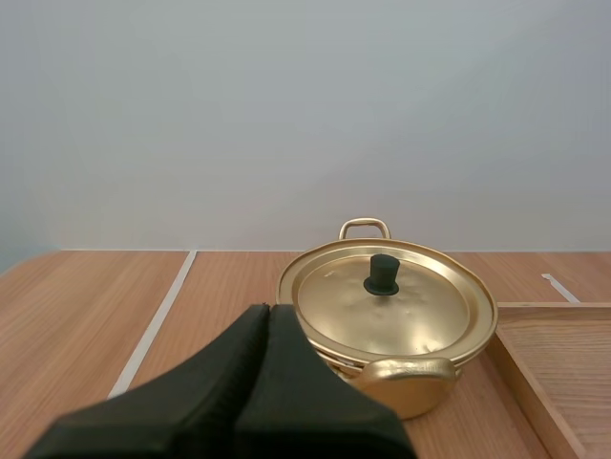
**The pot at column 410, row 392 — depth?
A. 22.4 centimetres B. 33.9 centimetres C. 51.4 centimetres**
A. 22.4 centimetres

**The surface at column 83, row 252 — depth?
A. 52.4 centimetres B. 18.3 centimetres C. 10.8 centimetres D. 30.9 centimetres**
A. 52.4 centimetres

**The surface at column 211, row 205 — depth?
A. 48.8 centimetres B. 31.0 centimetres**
A. 48.8 centimetres

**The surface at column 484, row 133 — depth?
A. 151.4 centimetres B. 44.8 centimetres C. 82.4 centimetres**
B. 44.8 centimetres

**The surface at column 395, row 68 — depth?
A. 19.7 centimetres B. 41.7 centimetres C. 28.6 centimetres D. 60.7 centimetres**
B. 41.7 centimetres

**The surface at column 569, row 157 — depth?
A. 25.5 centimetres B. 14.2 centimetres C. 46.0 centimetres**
C. 46.0 centimetres

